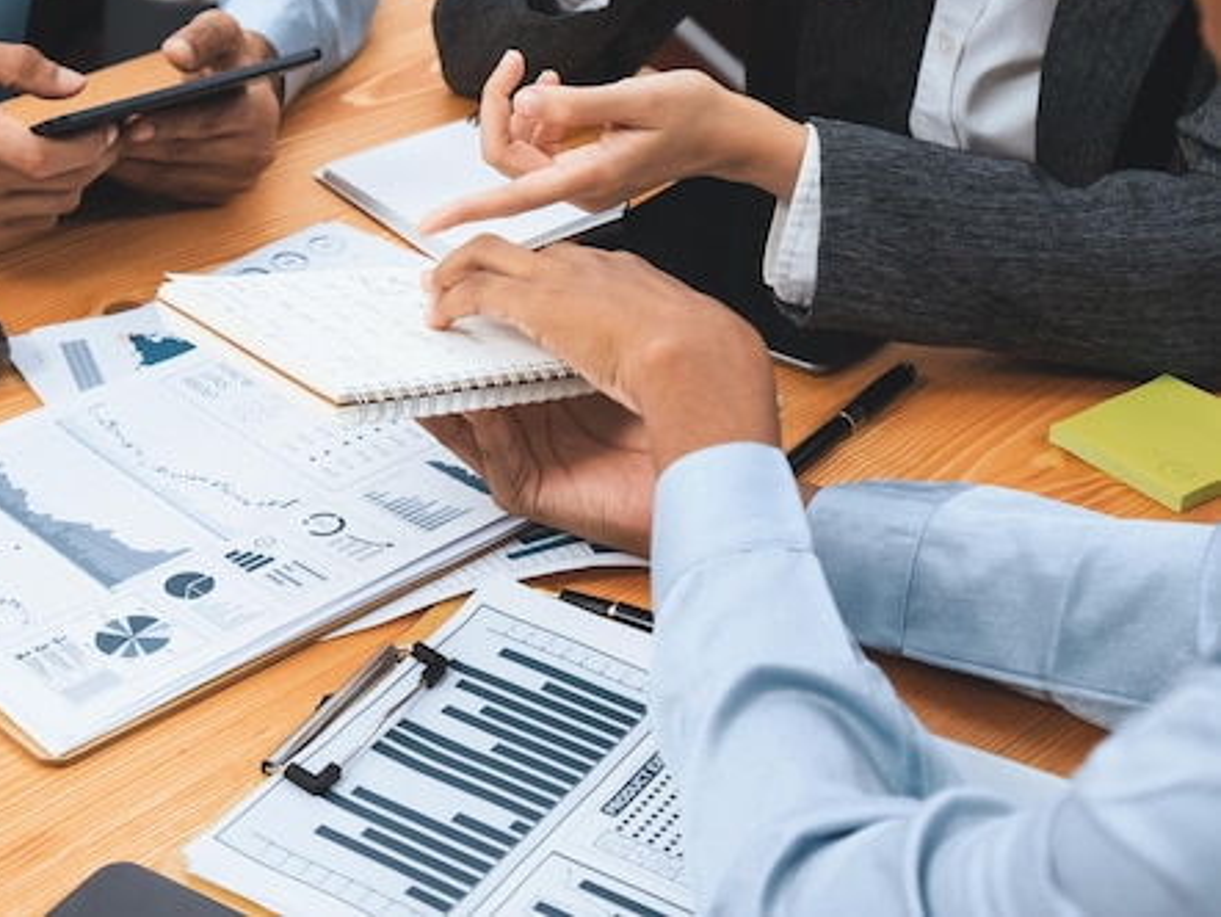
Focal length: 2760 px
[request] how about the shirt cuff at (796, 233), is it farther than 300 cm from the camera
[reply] No.
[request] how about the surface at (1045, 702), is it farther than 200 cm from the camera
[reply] No.
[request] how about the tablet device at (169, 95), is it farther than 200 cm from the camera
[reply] No.
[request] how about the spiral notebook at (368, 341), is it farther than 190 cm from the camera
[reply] No.
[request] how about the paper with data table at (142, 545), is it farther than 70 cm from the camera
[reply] Yes.
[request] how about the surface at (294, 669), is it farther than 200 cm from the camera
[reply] No.
